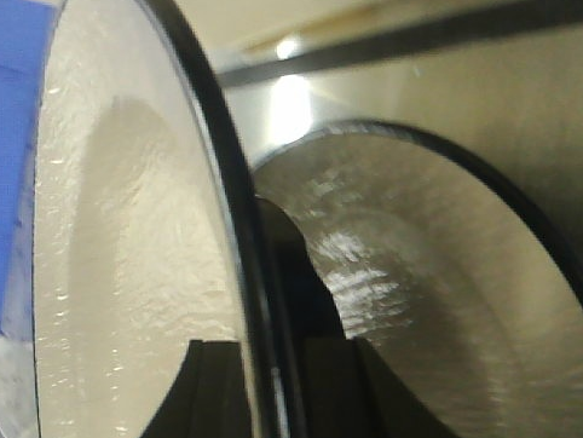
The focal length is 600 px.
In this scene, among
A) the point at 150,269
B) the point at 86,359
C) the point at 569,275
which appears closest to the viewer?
the point at 569,275

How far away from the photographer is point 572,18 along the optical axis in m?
0.203

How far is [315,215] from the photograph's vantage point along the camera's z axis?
0.254m

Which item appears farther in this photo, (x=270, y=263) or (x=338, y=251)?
(x=338, y=251)

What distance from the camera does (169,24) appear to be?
11.0cm

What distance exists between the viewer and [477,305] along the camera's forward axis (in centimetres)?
20.6

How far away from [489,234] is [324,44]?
0.446 ft

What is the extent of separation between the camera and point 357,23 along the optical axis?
0.272m

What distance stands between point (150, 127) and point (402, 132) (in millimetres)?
90

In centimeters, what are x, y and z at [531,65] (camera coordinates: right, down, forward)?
(8.4, -5.4, 21.3)

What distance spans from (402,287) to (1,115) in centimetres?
59.4

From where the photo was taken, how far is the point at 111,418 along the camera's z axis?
21.6cm

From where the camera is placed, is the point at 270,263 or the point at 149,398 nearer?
the point at 270,263

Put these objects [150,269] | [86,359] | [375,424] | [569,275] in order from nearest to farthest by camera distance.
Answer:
[375,424] < [569,275] < [150,269] < [86,359]

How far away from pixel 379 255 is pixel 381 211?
0.76 inches

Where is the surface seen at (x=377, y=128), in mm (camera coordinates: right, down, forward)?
(31, -33, 217)

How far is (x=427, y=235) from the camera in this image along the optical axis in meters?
0.217

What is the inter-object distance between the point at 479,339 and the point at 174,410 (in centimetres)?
14.8

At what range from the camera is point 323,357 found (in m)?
0.095

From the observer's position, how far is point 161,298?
192mm

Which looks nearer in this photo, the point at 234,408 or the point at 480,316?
the point at 234,408

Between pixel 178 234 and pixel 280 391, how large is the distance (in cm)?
10.0

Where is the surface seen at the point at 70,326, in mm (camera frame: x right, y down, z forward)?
(-86, 42, 230)
